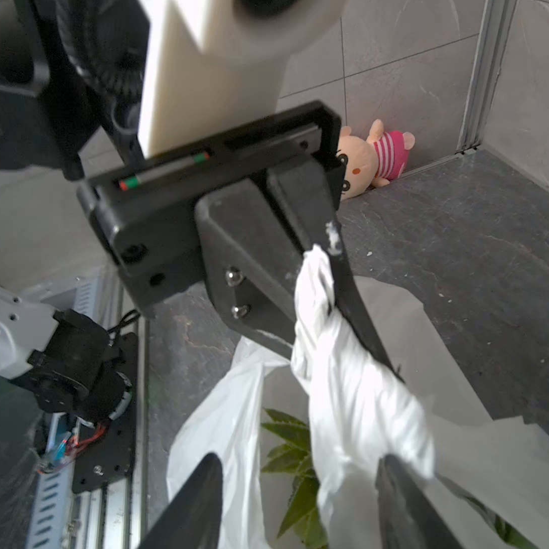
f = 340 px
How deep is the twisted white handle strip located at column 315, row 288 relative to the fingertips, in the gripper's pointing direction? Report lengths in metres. around 0.026 m
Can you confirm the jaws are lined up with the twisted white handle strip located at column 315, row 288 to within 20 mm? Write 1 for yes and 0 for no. 0
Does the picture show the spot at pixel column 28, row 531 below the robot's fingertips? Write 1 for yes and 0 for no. 1
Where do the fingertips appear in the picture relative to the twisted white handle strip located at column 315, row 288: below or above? below
